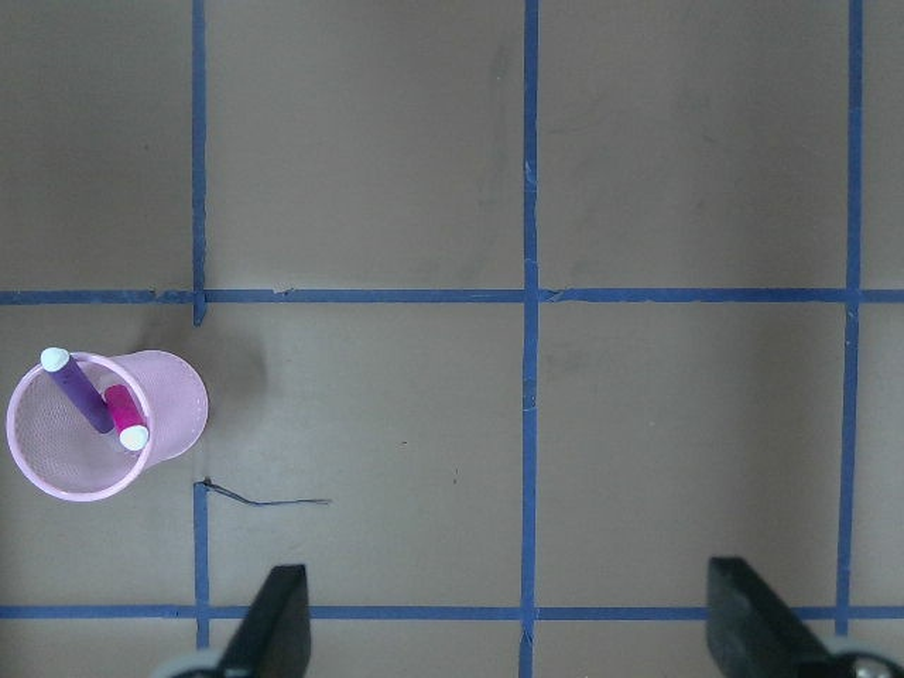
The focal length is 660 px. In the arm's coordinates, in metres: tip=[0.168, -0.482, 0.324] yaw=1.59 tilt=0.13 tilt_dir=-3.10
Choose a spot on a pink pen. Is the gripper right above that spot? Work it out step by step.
Pink pen: at (123, 410)
Where the gripper would land: (475, 426)
Error right in the image ≈ -0.219 m
Error up in the image ≈ 0.025 m
Image right, in the arm's axes = (cos(yaw), sin(yaw)) = (cos(1.59), sin(1.59)) = (-0.019, 1.000)
Image up, in the arm's axes = (-sin(yaw), cos(yaw)) = (-1.000, -0.019)
Move = error right × image right + error up × image up = -0.219 × (-0.019, 1.000) + 0.025 × (-1.000, -0.019) = (-0.021, -0.219) m
Goal = tip + move = (0.168, -0.482) + (-0.021, -0.219) = (0.147, -0.701) m
Length of the move = √((-0.021)² + (-0.219)²) = 0.220 m
Lined up (within 0.02 m)? 0.220 ≥ 0.02, so no
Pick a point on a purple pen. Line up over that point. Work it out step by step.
Purple pen: at (58, 363)
Where the gripper would land: (475, 426)
Error right in the image ≈ -0.231 m
Error up in the image ≈ 0.054 m
Image right, in the arm's axes = (cos(yaw), sin(yaw)) = (cos(1.59), sin(1.59)) = (-0.019, 1.000)
Image up, in the arm's axes = (-sin(yaw), cos(yaw)) = (-1.000, -0.019)
Move = error right × image right + error up × image up = -0.231 × (-0.019, 1.000) + 0.054 × (-1.000, -0.019) = (-0.050, -0.232) m
Goal = tip + move = (0.168, -0.482) + (-0.050, -0.232) = (0.118, -0.714) m
Length of the move = √((-0.050)² + (-0.232)²) = 0.237 m
Lined up to begin with (within 0.02 m)? 0.237 ≥ 0.02, so no
